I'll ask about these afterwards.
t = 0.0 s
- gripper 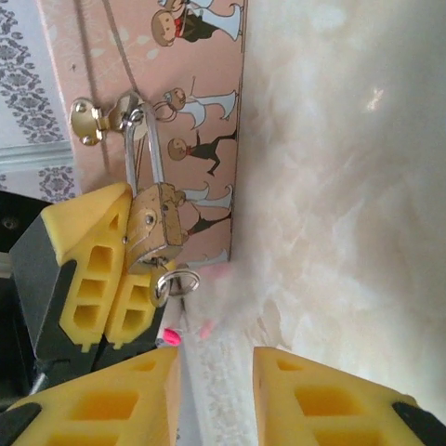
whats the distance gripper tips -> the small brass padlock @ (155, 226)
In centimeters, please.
5.5
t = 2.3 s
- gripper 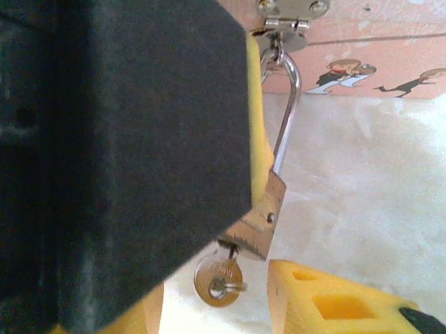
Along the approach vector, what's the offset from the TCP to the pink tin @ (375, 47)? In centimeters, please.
5.9
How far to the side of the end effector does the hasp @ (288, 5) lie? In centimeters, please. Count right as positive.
+2.2
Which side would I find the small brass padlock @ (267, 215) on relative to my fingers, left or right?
right
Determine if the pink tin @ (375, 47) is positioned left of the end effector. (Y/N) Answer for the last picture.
N
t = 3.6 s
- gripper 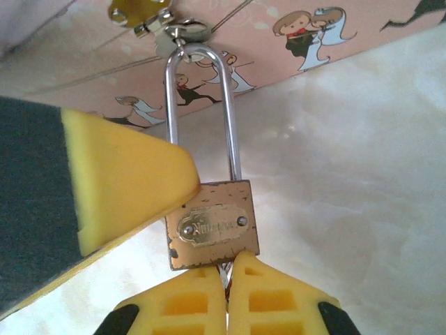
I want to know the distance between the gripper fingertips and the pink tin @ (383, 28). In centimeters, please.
11.3
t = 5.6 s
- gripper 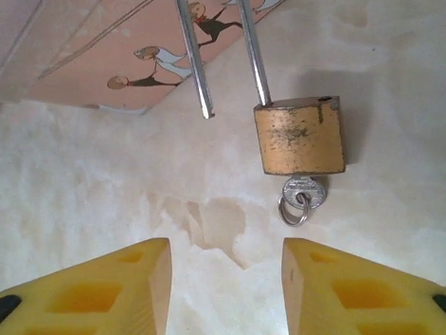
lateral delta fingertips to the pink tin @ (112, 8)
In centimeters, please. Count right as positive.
-4.2
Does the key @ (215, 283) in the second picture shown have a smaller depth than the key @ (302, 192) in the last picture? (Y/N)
Y
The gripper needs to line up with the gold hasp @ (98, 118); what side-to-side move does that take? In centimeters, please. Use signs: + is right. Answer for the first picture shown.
-5.1
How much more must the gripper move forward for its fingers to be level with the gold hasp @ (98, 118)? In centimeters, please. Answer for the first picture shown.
9.6
